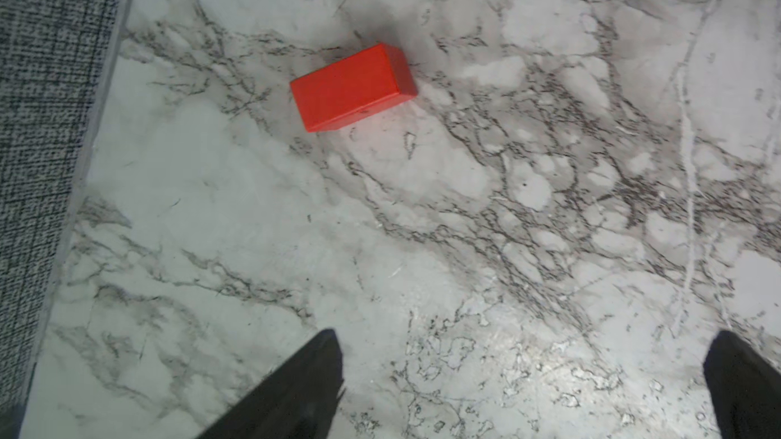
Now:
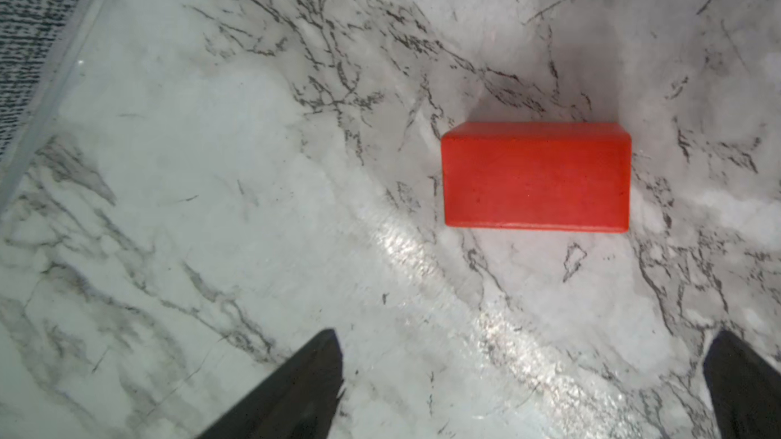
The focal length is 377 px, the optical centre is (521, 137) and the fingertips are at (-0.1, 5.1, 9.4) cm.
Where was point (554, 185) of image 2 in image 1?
[353, 83]
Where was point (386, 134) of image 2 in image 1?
[279, 111]
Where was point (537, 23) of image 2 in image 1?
[340, 13]
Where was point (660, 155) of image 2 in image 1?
[432, 58]
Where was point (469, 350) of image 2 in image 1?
[370, 231]
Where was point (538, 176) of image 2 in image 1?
[343, 81]
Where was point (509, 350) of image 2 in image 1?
[394, 220]
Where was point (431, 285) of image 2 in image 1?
[334, 196]
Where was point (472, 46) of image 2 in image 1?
[310, 40]
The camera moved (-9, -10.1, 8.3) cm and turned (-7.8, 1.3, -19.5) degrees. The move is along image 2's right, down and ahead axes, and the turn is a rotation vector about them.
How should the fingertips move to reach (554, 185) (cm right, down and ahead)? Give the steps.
In image 1: (353, 83)
Lens distortion: small
Corrected for the turn = (353, 83) rotated by (7.8, -1.3, 19.5) degrees = (374, -29)
Parallax in y = -29 - 185 = -214 px
Pixels from centre = -29 - 137 = -166 px
Depth = (focal length · move down - pixels from centre · move ahead) / parallax = (377 · (-10.1) - (-166) · 8.3) / (-214) = (-3807.7 - (-1377.8)) / (-214) = -2429.9 / (-214) = 11.4 cm
Right of the camera = (x - centre x) · depth / focal length = (554 - 521) · 11.4 / 377 = 1.0 cm
Down from the camera = (y - centre y) · depth / focal length = (185 - 137) · 11.4 / 377 = 1.5 cm
From the fingertips = (right, down, depth) - fingertips = (1.0, 1.5, 11.4) - (-0.1, 5.1, 9.4) = (1.1, -3.6, 2.0) cm
Would the fingertips close on that exact spot? no
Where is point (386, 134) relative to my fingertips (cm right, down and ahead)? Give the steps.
In image 1: (279, 111)
Lens distortion: small
Corrected for the turn = (279, 111) rotated by (7.8, -1.3, 19.5) degrees = (291, -27)
Parallax in y = -27 - 134 = -161 px
Pixels from centre = -27 - 137 = -164 px
Depth = (focal length · move down - pixels from centre · move ahead) / parallax = (377 · (-10.1) - (-164) · 8.3) / (-161) = (-3807.7 - (-1361.2)) / (-161) = -2446.5 / (-161) = 15.2 cm
Right of the camera = (x - centre x) · depth / focal length = (386 - 521) · 15.2 / 377 = -5.4 cm
Down from the camera = (y - centre y) · depth / focal length = (134 - 137) · 15.2 / 377 = -0.1 cm
From the fingertips = (right, down, depth) - fingertips = (-5.4, -0.1, 15.2) - (-0.1, 5.1, 9.4) = (-5.3, -5.2, 5.8) cm
Would the fingertips close on that exact spot? no
